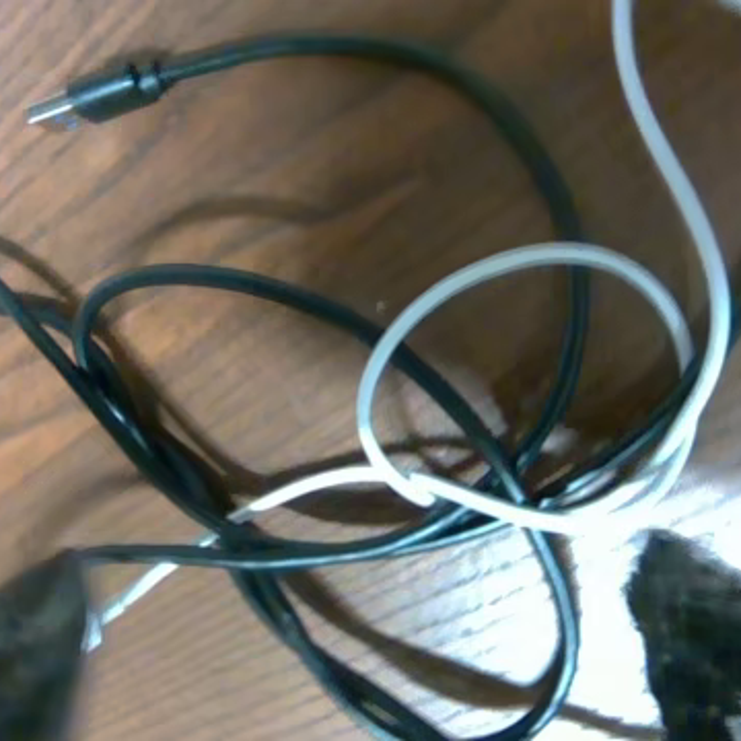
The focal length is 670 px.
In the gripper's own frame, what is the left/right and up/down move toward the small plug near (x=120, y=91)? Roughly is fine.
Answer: Left: 6 cm; up: 6 cm.
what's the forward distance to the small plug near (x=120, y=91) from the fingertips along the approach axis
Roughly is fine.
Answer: 11 cm.
